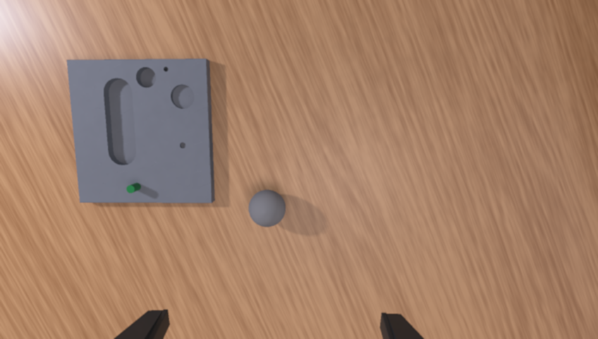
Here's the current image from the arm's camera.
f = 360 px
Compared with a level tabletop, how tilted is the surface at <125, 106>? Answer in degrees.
0
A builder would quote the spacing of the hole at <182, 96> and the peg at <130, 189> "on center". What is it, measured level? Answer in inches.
4
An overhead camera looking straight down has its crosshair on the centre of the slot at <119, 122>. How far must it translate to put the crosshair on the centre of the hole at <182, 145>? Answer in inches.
3
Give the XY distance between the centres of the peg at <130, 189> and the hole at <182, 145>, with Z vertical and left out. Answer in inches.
3
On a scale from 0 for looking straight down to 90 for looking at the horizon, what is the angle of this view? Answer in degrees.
8
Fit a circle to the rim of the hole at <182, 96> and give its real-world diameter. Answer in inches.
1
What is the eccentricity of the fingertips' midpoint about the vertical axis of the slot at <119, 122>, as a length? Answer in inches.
8
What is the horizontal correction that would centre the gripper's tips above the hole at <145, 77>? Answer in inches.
8
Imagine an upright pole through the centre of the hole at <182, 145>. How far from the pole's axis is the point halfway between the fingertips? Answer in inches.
5
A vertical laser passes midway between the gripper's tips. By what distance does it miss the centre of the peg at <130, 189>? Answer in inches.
7
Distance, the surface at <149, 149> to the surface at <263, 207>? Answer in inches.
6
